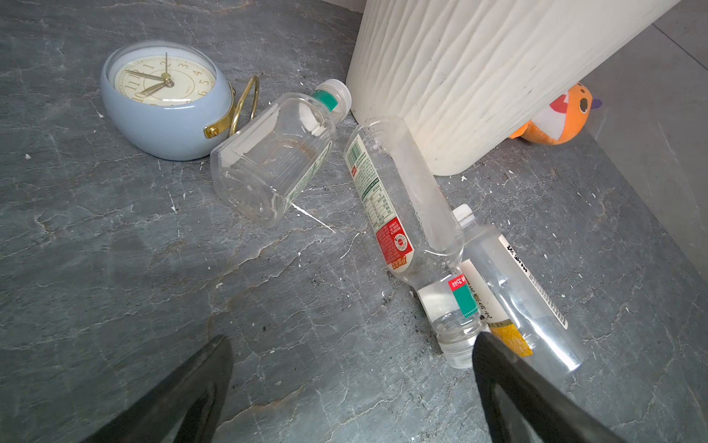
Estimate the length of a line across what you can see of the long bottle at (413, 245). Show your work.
Physical size ~ 6.9 cm
Opposite edges: (385, 260), (458, 223)
Size in the image = sqrt((458 - 385)**2 + (260 - 223)**2) = 82 px
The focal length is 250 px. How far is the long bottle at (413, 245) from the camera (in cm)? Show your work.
Depth = focal length * physical size / size in the image = 250 * 6.9 / 82 = 21.0 cm
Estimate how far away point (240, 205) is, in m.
0.197
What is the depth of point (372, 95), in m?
0.277
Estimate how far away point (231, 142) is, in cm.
17.3
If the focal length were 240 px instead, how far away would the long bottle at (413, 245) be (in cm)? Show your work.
Depth = focal length * physical size / size in the image = 240 * 6.9 / 82 = 20.2 cm
